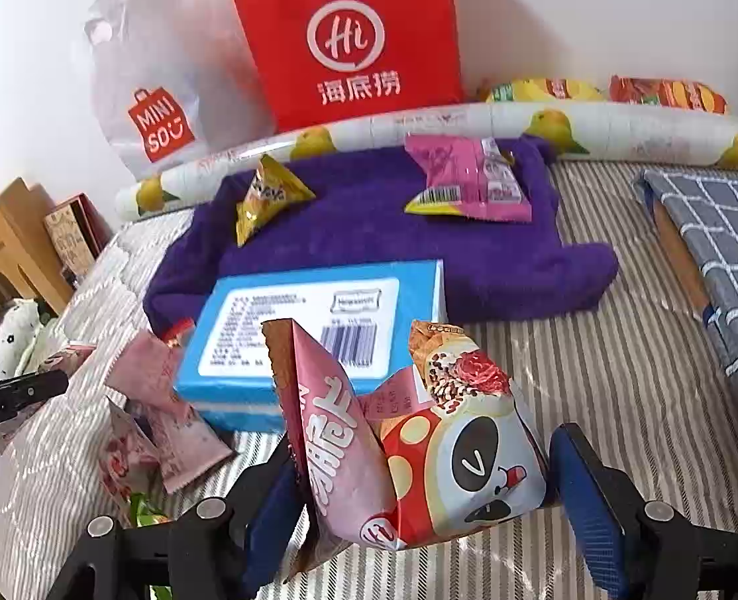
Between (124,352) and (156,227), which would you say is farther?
(156,227)

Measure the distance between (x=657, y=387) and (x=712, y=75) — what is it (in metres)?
0.53

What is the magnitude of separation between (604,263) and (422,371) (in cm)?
18.5

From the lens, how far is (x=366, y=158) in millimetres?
407

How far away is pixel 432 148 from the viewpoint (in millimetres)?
336

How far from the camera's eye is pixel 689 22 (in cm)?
32.8

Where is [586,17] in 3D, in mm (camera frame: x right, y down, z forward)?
(261, -378, 380)

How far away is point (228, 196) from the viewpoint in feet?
1.40

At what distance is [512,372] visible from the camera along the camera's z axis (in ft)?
0.77

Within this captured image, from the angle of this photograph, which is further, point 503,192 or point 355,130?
point 355,130

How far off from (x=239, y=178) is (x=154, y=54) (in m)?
0.20

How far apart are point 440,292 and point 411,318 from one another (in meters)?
0.02

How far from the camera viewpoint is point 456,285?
0.810ft

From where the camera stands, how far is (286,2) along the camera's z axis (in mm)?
343

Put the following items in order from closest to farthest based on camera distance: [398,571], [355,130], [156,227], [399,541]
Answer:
[399,541]
[398,571]
[355,130]
[156,227]

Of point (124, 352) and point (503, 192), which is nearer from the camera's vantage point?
point (124, 352)

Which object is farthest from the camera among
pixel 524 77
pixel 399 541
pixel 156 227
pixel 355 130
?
pixel 156 227

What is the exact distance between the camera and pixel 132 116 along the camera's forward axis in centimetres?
43.9

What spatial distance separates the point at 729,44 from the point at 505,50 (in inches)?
13.85

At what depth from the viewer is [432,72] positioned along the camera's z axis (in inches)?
15.17

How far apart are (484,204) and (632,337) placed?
6.25 inches

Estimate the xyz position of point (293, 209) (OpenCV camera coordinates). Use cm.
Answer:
(-8.0, -9.4, 41.6)

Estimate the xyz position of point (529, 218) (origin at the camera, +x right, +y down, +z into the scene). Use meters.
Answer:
(0.129, -0.068, 0.310)
